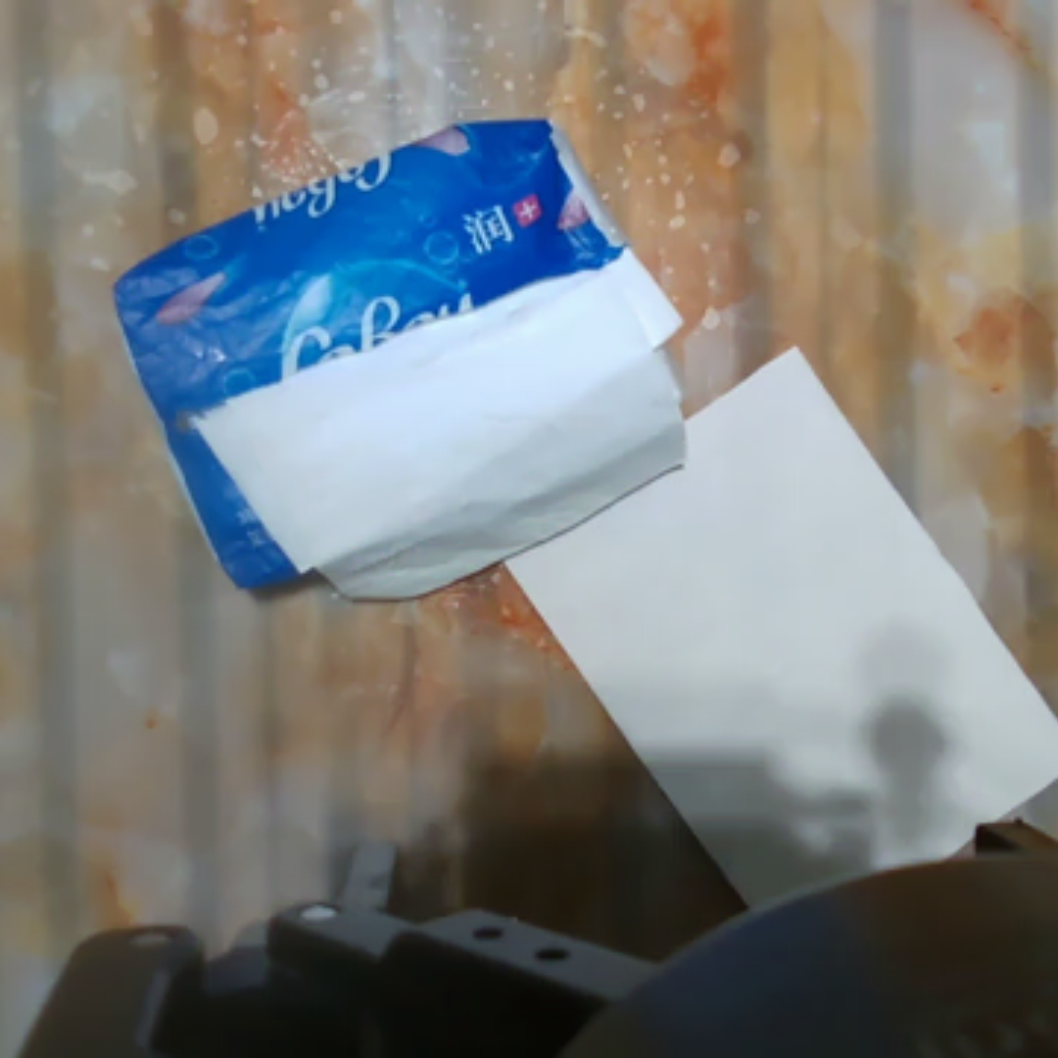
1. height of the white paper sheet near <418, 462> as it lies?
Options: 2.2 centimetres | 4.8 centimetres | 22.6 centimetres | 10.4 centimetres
4.8 centimetres
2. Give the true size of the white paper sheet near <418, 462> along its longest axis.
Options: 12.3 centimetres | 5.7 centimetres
12.3 centimetres
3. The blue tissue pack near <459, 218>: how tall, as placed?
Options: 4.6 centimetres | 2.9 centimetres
4.6 centimetres
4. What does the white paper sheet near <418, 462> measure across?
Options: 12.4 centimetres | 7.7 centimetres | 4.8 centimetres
7.7 centimetres
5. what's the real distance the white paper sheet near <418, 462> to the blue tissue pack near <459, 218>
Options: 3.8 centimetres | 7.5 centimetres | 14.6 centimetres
7.5 centimetres
